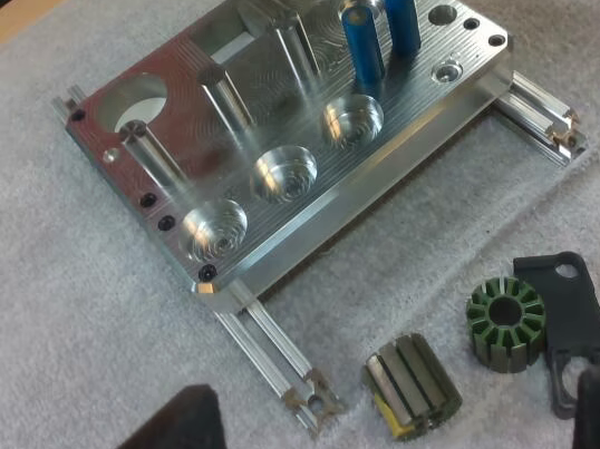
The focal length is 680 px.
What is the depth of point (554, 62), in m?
0.46
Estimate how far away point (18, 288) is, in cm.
44.5
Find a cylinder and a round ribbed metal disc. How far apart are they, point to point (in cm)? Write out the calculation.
Cylinder: at (358, 20), depth ≈ 37.4 cm
Round ribbed metal disc: at (504, 310), depth ≈ 34.6 cm
Difference in the image plane ≈ 17.2 cm
Depth difference = 37.4 - 34.6 = 2.8 cm
Distance = sqrt(difference in the image plane^2 + depth difference^2) = sqrt(17.2^2 + 2.8^2) = 17.4 cm
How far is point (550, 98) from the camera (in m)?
0.42
